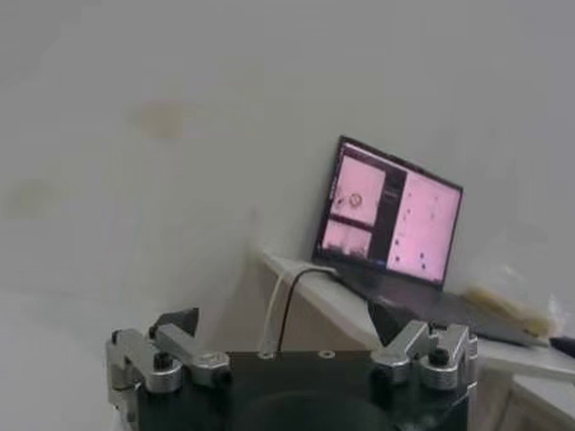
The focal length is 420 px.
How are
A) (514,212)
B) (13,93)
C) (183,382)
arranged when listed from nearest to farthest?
1. (183,382)
2. (13,93)
3. (514,212)

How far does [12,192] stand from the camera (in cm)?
60.4

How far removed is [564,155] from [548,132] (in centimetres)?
9.9

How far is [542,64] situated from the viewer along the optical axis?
1086mm

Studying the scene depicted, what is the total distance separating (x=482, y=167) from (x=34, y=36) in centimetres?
97.7

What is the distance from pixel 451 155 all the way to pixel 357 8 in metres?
0.402

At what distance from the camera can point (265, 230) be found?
0.815 metres

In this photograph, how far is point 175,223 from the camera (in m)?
0.729

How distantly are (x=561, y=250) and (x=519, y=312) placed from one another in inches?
17.34

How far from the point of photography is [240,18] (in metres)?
0.720

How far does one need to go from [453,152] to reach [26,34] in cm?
88.3

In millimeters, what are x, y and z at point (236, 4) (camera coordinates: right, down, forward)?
(-88, -363, 713)

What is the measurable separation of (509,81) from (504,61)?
0.051 metres

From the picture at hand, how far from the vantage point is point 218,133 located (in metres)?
0.739

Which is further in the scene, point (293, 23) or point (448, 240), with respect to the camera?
point (448, 240)

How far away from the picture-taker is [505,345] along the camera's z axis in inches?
27.11

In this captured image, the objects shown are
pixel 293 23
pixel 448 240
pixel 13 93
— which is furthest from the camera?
pixel 448 240

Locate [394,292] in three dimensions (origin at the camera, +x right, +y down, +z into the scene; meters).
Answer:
(0.186, 0.135, 0.744)

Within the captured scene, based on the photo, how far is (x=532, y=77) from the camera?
42.42 inches

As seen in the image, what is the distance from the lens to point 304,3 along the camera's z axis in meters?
0.771

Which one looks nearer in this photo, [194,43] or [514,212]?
[194,43]

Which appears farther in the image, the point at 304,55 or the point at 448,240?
the point at 448,240

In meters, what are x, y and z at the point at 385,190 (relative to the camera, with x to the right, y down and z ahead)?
(0.208, -0.053, 0.910)
